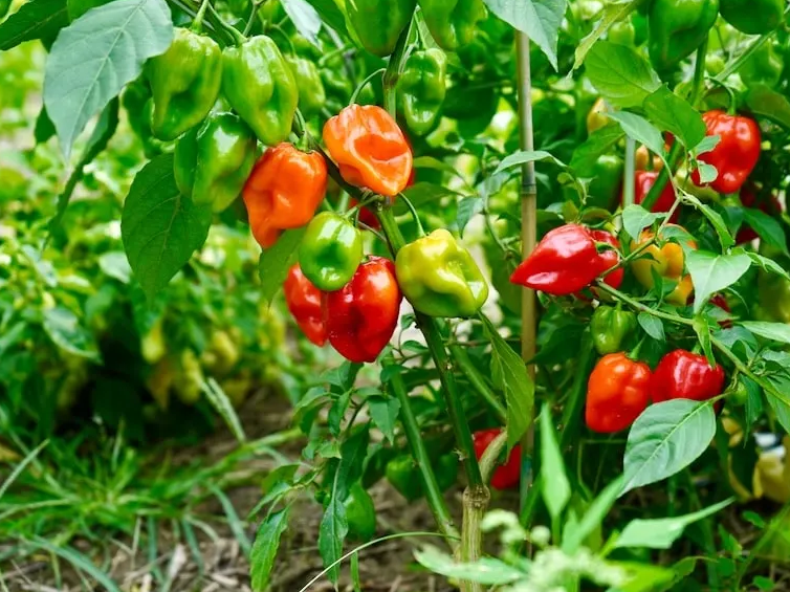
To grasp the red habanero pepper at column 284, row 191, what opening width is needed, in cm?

3.8 cm

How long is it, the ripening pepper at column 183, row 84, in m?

0.051 m

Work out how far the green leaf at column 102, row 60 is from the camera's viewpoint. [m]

0.633 m

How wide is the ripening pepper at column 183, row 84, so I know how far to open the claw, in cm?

3.5 cm

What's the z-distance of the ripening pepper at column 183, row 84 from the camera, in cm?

69.6 cm

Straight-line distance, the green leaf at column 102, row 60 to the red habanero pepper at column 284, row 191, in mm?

142 mm

